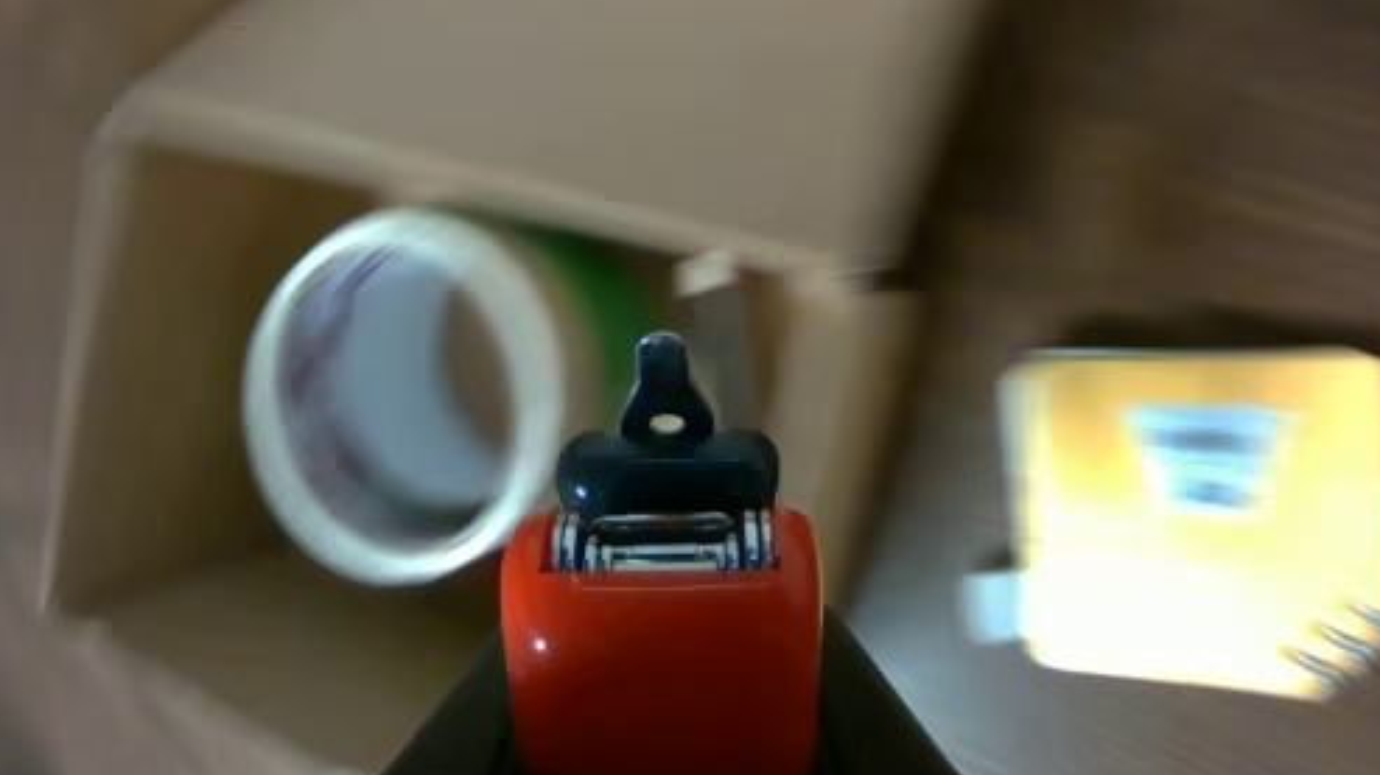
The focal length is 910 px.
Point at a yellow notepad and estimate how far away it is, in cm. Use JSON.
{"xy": [1219, 471], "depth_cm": 21.3}
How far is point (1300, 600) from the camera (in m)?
0.21
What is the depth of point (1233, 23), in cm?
22.5
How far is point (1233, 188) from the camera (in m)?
0.23
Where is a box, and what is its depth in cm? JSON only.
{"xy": [634, 65], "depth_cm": 21.9}
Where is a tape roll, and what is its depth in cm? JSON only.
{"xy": [398, 496], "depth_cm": 25.4}
